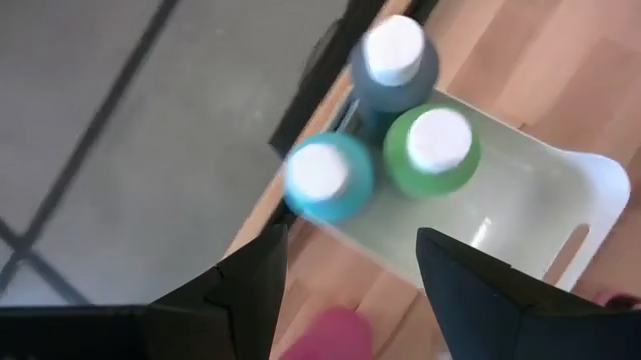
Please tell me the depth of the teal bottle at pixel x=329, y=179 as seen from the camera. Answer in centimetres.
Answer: About 15.3 centimetres
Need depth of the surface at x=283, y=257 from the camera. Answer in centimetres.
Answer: About 9.9 centimetres
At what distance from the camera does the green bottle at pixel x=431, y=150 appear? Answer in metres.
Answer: About 0.145 metres
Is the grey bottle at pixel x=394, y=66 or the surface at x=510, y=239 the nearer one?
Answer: The grey bottle at pixel x=394, y=66
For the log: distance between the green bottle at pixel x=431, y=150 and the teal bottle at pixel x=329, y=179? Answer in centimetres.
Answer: About 4.8 centimetres
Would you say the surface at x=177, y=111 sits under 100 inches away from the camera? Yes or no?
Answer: Yes
